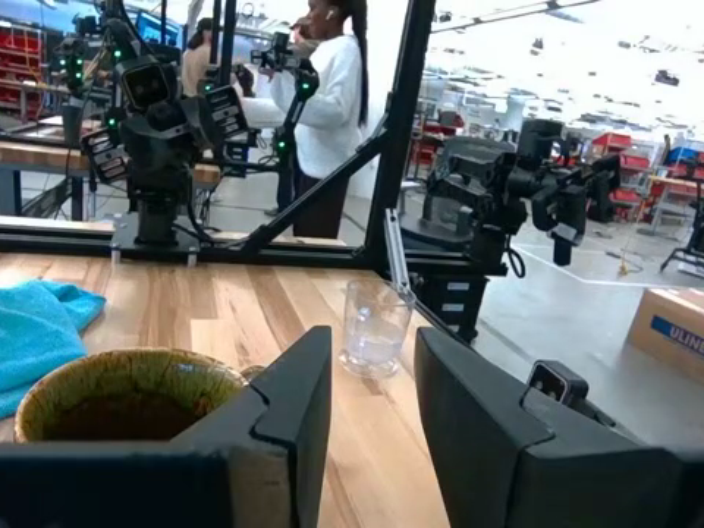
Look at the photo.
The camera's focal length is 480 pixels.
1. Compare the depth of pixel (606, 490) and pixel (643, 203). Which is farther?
pixel (643, 203)
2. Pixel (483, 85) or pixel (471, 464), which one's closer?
pixel (471, 464)
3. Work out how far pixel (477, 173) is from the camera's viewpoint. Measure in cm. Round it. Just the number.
97
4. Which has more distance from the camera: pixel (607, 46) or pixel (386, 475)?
pixel (607, 46)
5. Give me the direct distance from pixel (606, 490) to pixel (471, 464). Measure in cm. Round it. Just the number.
3
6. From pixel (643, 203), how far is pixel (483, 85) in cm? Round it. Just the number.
196
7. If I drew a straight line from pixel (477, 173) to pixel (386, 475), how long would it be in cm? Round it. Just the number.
73
